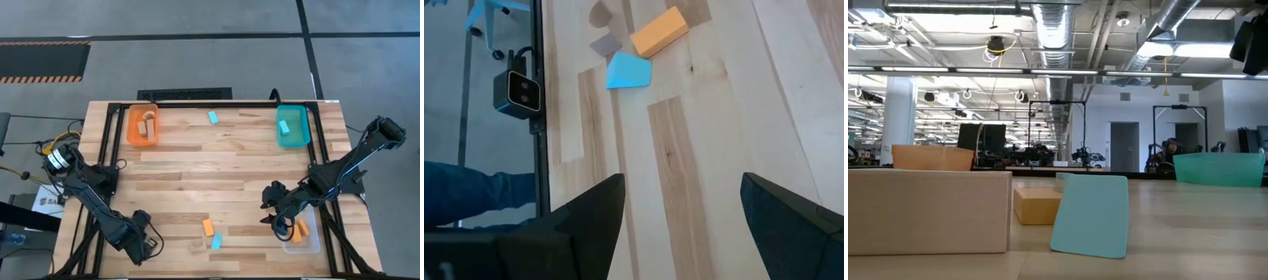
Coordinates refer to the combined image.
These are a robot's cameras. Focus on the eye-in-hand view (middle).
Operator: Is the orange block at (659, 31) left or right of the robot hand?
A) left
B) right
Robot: A) left
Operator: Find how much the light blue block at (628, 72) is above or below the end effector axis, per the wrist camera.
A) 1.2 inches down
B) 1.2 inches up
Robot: B) 1.2 inches up
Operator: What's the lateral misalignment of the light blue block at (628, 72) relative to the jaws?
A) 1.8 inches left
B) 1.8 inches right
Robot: A) 1.8 inches left
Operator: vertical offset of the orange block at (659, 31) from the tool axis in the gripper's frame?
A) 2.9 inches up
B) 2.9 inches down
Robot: A) 2.9 inches up
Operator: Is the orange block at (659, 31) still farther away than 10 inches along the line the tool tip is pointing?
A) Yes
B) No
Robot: B) No
